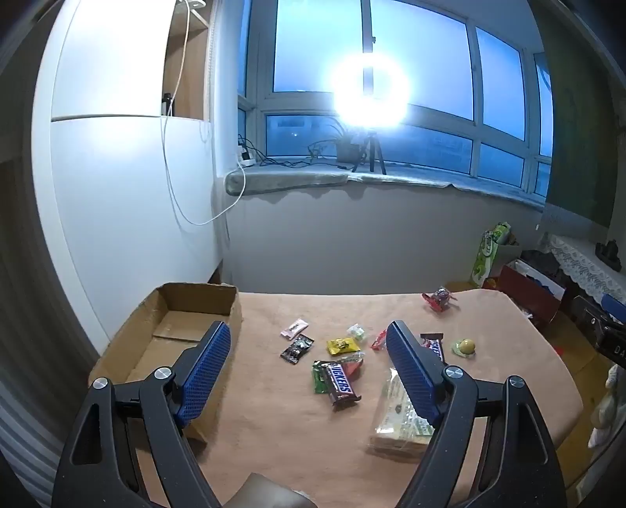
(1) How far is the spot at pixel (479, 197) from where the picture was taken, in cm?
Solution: About 78.7 centimetres.
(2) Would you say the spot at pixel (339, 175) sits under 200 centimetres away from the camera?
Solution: Yes.
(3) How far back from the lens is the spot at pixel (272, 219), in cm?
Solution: About 84.0 centimetres.
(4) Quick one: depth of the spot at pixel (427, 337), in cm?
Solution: About 35.2 centimetres.
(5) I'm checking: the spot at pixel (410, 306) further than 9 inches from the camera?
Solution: Yes.
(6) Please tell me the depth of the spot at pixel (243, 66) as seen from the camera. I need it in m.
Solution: About 1.066 metres.
